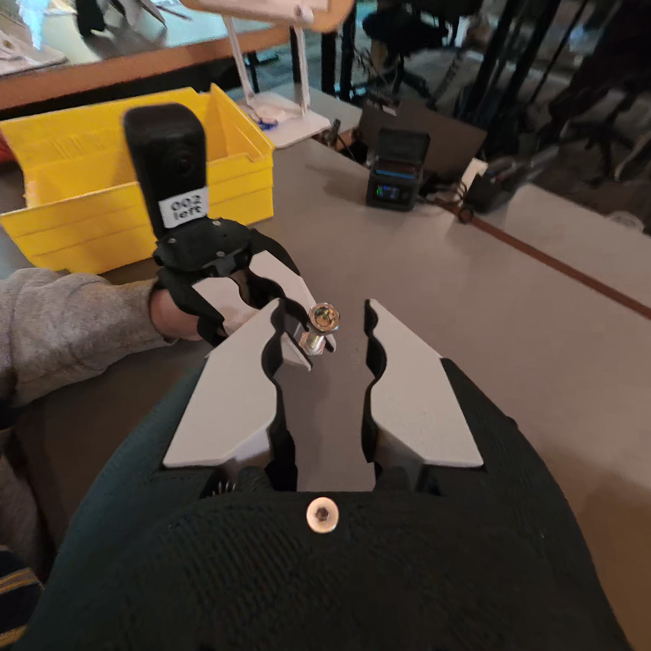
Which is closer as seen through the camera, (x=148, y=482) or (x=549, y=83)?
(x=148, y=482)

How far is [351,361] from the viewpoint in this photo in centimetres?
29.6

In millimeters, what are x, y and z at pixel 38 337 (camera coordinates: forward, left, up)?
(236, 249, -10)

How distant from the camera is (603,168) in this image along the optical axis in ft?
5.686

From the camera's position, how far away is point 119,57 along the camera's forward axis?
46.7 cm

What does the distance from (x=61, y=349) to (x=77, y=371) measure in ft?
0.088

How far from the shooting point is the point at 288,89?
683 millimetres

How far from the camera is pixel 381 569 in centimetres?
4.3

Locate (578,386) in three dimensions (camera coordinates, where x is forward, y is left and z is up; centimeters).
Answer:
(28.7, -26.6, -6.4)

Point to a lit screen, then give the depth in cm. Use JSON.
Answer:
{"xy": [388, 192], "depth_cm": 41.1}

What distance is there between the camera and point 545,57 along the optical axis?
255.7 centimetres

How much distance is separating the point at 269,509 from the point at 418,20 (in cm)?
278.9

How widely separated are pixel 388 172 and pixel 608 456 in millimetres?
409

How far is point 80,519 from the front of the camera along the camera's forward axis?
0.174 feet

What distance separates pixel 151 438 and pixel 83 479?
0.827ft

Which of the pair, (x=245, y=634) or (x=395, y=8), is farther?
(x=395, y=8)

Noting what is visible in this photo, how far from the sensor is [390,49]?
1868 millimetres

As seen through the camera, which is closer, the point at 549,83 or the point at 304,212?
the point at 304,212
